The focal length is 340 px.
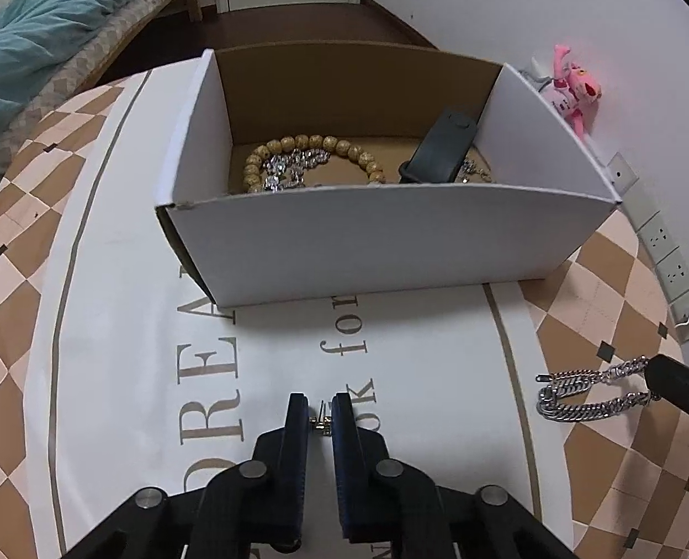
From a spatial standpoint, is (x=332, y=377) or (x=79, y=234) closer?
(x=332, y=377)

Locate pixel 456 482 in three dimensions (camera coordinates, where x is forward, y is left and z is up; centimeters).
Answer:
(11.8, -4.9, -8.3)

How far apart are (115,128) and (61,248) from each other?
4.88 inches

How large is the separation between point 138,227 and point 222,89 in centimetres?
9.2

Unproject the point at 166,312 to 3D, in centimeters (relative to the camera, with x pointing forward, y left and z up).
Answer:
(14.2, 8.3, -1.4)

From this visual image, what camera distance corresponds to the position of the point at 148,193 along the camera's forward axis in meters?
0.178

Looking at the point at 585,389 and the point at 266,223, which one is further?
the point at 585,389

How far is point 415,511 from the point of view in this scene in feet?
0.194

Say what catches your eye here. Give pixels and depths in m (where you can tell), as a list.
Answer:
- open white box (369, 248): 0.121 m
- wooden bead bracelet (303, 146)
- black band (441, 146)

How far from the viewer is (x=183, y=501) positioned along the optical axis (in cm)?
6.0

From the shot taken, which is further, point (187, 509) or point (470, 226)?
point (470, 226)

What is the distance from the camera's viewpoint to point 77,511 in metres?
0.088

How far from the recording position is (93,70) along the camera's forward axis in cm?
40.5

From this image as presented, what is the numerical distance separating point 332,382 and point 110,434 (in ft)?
0.338

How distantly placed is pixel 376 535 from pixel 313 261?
0.302 ft

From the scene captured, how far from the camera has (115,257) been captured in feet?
0.506

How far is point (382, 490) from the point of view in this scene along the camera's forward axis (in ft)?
0.229

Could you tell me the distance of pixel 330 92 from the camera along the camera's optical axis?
180 millimetres
